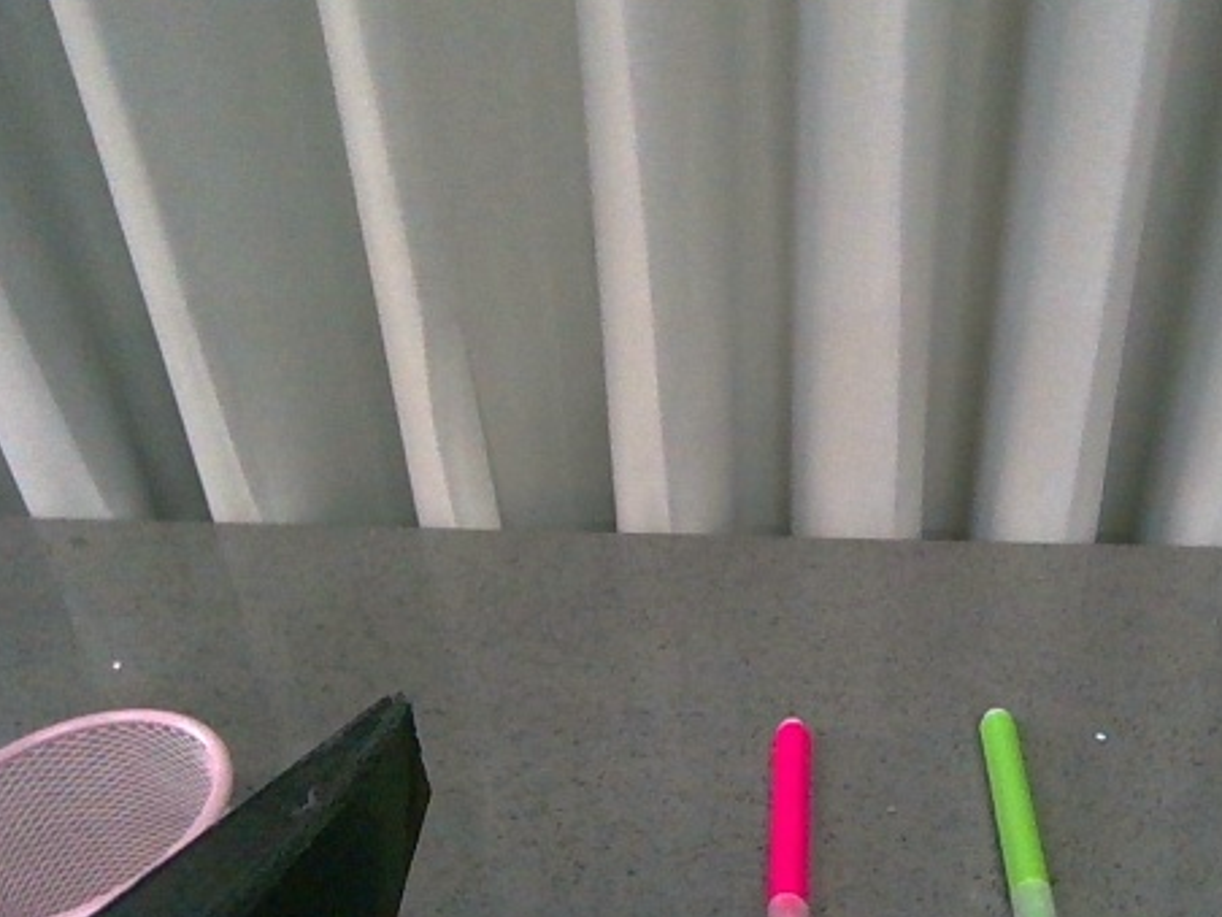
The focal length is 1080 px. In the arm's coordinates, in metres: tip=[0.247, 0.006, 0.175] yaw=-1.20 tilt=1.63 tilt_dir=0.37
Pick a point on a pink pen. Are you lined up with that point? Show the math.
Pink pen: pixel (790, 761)
Where the gripper would land if it went straight down: below the picture
Error right in the picture ≈ -0.003 m
Error up in the picture ≈ 0.282 m
Picture right, in the arm's axes = (cos(yaw), sin(yaw)) = (cos(-1.20), sin(-1.20)) = (0.362, -0.932)
Picture up, in the arm's axes = (-sin(yaw), cos(yaw)) = (0.932, 0.362)
Move = error right * picture right + error up * picture up = -0.003 * (0.362, -0.932) + 0.282 * (0.932, 0.362) = (0.262, 0.105) m
New position = tip + move = (0.247, 0.006) + (0.262, 0.105) = (0.509, 0.111) m
Length of the move = sqrt(0.262^2 + 0.105^2) = 0.282 m
Lined up (within 0.02 m)? 0.282 >= 0.02, so no
